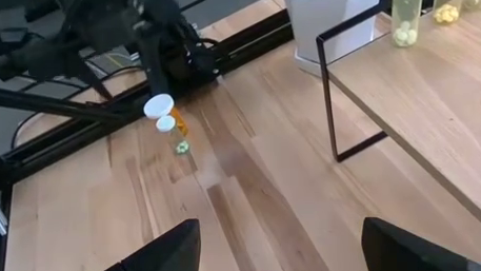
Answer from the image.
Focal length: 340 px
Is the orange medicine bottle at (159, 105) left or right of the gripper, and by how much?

15.0 cm to the left

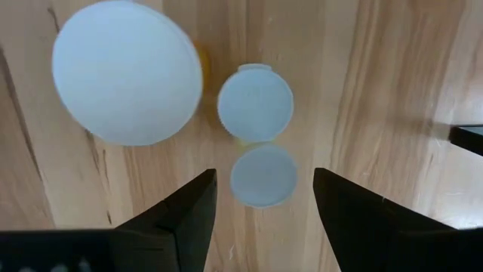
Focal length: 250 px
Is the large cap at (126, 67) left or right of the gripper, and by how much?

4.7 cm to the left

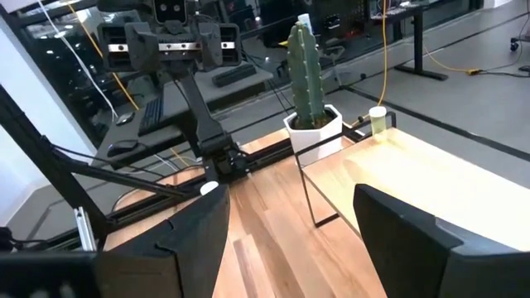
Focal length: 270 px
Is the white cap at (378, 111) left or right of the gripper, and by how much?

17.0 cm to the right

